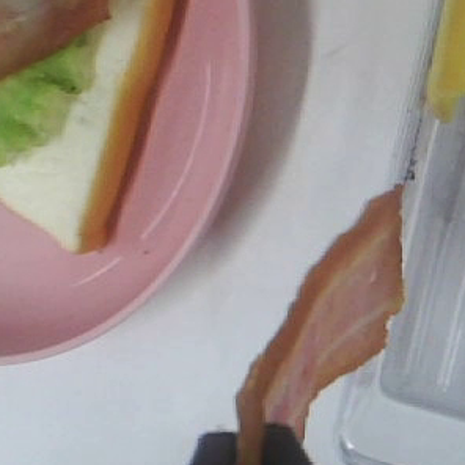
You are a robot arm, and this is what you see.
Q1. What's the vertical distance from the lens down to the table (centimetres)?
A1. 25.6 centimetres

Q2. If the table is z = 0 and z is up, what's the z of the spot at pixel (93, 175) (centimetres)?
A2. 2.5 centimetres

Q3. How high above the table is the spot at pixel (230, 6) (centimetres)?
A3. 2.4 centimetres

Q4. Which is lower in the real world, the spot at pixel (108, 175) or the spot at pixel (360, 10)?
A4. the spot at pixel (360, 10)

